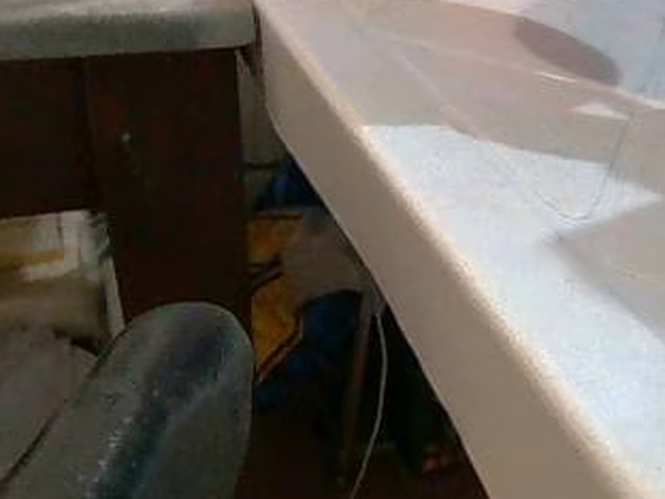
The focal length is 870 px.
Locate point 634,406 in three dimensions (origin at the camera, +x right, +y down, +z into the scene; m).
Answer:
(0.058, 0.030, 0.158)

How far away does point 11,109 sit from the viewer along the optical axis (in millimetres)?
355

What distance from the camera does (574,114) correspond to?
275mm

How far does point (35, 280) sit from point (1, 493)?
3.131ft

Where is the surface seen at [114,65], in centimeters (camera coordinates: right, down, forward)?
(-8.3, -7.0, 35.0)

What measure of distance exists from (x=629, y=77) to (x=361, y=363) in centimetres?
71.2

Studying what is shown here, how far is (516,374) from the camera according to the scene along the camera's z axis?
183 millimetres

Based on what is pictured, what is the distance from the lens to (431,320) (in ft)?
0.736

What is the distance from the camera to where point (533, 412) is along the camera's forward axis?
176 mm

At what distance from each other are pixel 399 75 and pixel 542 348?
5.92 inches

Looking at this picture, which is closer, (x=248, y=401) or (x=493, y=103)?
(x=248, y=401)

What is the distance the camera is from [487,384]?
0.196m

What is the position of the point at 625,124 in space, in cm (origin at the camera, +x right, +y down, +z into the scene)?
(9.3, -4.0, 26.7)

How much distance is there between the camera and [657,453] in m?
0.146

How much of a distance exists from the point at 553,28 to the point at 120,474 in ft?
1.055

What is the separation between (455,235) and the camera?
0.214 metres

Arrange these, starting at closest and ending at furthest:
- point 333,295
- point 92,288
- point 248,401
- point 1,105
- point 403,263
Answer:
point 248,401 → point 403,263 → point 1,105 → point 333,295 → point 92,288

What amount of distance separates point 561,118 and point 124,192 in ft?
0.661

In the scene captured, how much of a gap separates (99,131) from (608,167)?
8.46 inches

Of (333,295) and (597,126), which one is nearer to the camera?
(597,126)

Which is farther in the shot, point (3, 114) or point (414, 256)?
point (3, 114)

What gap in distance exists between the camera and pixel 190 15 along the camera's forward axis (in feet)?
1.135

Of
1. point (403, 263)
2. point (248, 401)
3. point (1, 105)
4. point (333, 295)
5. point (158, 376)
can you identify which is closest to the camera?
point (158, 376)
